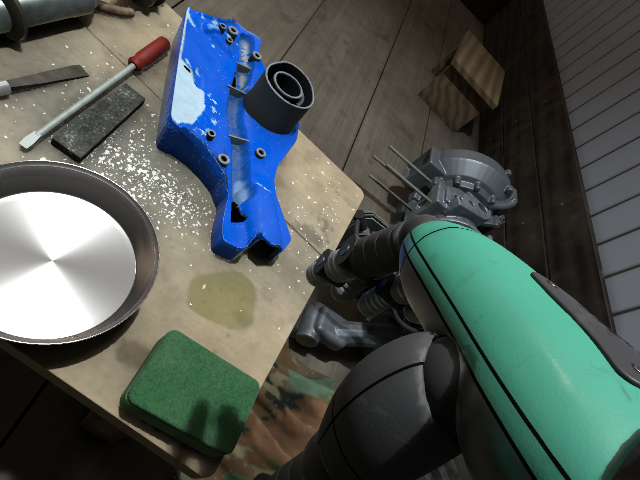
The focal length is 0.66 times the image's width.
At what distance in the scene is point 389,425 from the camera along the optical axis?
95 mm

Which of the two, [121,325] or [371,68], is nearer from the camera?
[121,325]

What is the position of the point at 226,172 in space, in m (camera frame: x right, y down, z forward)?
(-0.102, -0.073, 0.462)

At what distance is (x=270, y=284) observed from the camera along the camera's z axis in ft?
1.536

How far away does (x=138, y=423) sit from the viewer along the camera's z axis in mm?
336

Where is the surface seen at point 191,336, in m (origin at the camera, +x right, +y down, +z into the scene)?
(-0.118, 0.089, 0.391)

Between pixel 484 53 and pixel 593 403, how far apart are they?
1.819 meters

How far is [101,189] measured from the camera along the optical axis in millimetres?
369

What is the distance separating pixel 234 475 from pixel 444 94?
1.384 m

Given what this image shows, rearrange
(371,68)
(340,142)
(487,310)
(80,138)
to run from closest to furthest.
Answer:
1. (487,310)
2. (80,138)
3. (340,142)
4. (371,68)

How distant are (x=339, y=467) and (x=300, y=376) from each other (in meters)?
0.621

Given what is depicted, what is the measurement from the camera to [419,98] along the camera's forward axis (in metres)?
1.564

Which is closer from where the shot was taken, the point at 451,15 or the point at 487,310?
the point at 487,310

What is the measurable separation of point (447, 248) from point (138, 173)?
391 millimetres

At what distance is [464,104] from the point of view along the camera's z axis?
1527mm

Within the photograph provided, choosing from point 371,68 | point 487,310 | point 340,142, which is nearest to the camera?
point 487,310

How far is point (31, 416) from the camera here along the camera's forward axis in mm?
521

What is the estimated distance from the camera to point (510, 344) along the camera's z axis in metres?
0.083

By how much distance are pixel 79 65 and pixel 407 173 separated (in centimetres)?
80.2

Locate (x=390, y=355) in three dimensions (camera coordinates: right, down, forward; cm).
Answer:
(1.7, 2.7, 10.0)

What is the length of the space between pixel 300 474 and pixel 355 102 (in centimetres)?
126.8

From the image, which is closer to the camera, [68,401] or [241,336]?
[241,336]

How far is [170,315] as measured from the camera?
0.388m
